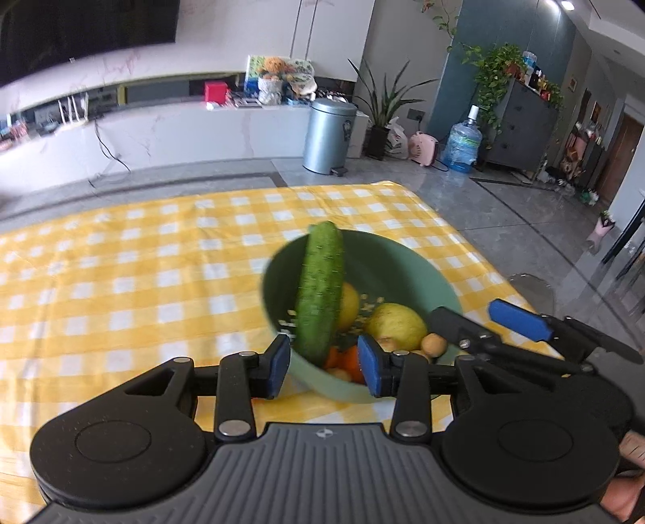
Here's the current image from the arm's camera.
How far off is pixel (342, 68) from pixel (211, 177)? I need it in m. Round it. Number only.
1.2
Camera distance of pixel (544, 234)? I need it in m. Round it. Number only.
1.7
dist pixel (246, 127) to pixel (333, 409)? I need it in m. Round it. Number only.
1.6
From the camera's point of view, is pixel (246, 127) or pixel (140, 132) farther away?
pixel (246, 127)
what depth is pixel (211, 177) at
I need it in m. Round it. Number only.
1.4
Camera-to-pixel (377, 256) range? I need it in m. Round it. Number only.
0.4
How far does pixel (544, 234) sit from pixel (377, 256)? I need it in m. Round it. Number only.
2.1
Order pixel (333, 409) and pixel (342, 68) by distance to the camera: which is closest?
pixel (333, 409)
